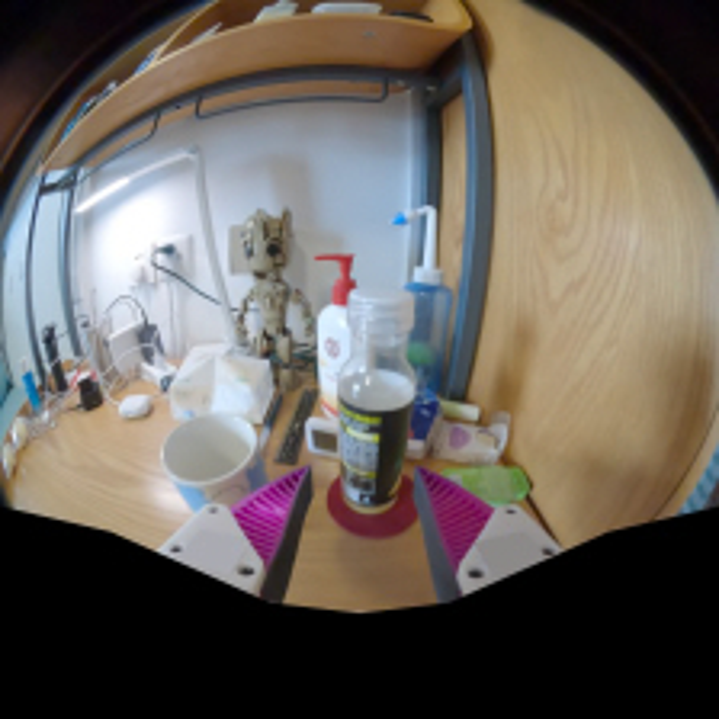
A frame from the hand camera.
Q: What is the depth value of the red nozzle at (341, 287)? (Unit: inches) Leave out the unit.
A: 10.9
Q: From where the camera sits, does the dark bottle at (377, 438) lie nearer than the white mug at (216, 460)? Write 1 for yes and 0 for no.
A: 1
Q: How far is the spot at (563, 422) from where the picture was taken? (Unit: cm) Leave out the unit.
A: 19.3
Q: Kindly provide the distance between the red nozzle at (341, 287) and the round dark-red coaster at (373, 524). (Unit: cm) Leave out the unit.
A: 22.6
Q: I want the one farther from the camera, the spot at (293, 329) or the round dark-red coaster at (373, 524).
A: spot at (293, 329)
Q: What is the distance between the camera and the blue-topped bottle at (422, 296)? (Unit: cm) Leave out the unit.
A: 33.4
